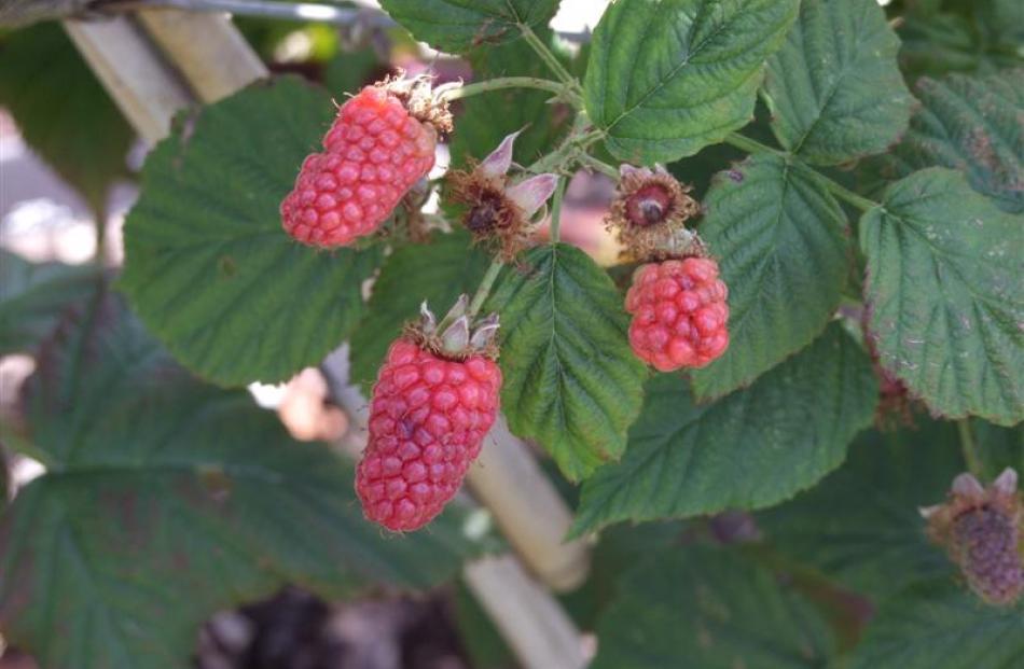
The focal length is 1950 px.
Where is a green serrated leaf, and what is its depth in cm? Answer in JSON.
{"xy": [239, 241], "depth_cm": 41.6}
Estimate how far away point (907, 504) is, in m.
0.50
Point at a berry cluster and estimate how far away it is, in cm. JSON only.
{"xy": [360, 170], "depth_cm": 32.5}
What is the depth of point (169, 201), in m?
0.42
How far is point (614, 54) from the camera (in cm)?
33.8
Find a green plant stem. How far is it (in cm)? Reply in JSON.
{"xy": [824, 179], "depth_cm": 36.5}
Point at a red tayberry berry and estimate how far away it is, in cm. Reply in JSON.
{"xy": [427, 421], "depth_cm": 32.4}
